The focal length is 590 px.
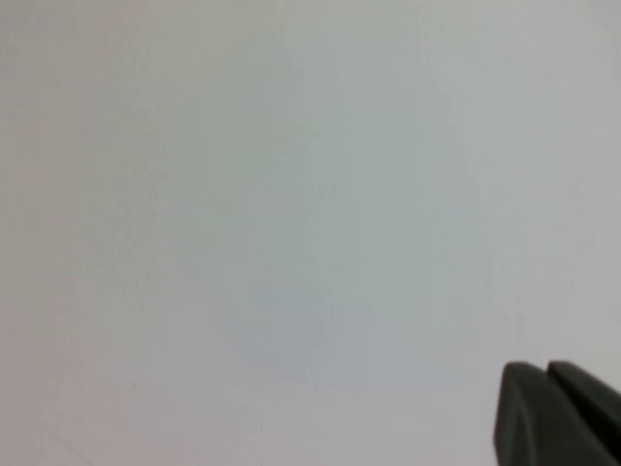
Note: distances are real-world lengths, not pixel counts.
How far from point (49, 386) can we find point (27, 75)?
0.239 metres

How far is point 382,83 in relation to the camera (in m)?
0.440

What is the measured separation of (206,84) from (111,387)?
0.806 ft

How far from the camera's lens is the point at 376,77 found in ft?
1.443

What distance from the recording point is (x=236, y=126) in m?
0.444

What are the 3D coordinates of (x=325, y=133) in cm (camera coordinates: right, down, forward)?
(1.3, -8.5, 44.3)

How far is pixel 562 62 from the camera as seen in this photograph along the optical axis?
43.9 cm

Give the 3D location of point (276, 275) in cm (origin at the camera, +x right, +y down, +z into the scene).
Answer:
(-2.5, 2.3, 45.7)

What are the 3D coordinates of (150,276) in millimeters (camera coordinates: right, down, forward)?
(-122, 24, 458)

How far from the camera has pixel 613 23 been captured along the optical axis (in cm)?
43.6

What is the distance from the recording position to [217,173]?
44.9cm

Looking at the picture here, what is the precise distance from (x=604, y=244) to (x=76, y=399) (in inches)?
16.83

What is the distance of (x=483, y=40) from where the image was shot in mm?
438

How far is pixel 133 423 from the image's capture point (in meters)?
0.467

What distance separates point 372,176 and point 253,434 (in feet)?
0.732

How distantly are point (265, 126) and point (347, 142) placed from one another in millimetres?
63

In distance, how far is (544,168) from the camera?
1.466 feet

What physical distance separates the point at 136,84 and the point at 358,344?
0.260 metres
